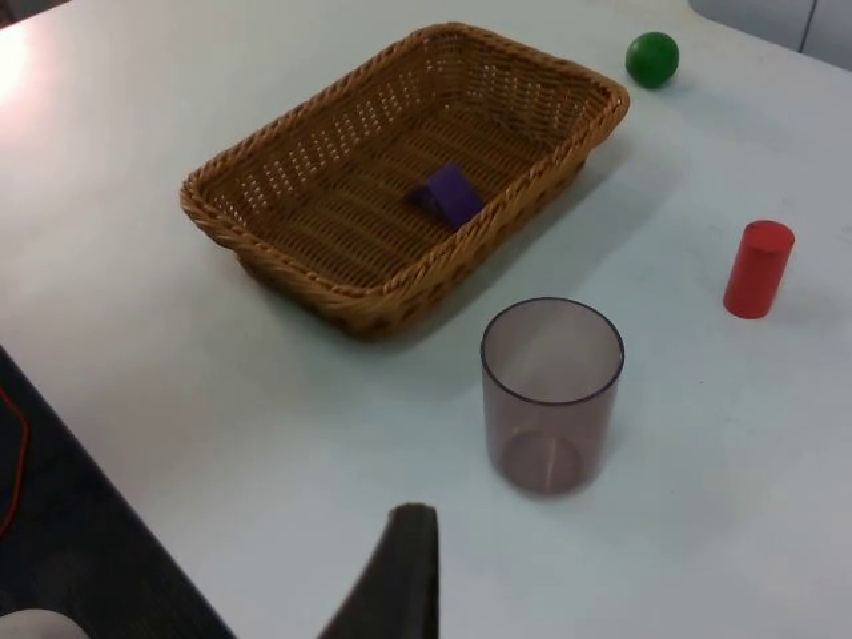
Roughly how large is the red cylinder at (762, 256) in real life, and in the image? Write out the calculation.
True span: about 6.4 cm
Edge pixels: (742, 317), (774, 221)
Span in pixels = sqrt((774 - 742)^2 + (317 - 221)^2) = 101 px
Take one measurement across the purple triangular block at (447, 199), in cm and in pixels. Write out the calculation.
True span: about 3.6 cm
Edge pixels: (430, 214), (469, 181)
Span in pixels = sqrt((469 - 430)^2 + (214 - 181)^2) = 51 px
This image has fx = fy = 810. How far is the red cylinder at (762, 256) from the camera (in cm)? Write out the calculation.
Distance = focal length * true span / span in pixels = 810 * 6.4 / 101 = 51.3 cm
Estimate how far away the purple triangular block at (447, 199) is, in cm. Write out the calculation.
Distance = focal length * true span / span in pixels = 810 * 3.6 / 51 = 57.2 cm
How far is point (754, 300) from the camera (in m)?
0.51
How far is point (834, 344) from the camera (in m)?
0.51
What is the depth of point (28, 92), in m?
0.75
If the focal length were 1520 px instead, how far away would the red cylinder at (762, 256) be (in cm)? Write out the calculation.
Distance = focal length * true span / span in pixels = 1520 * 6.4 / 101 = 96.3 cm
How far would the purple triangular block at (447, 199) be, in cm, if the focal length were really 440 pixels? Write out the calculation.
Distance = focal length * true span / span in pixels = 440 * 3.6 / 51 = 31.1 cm
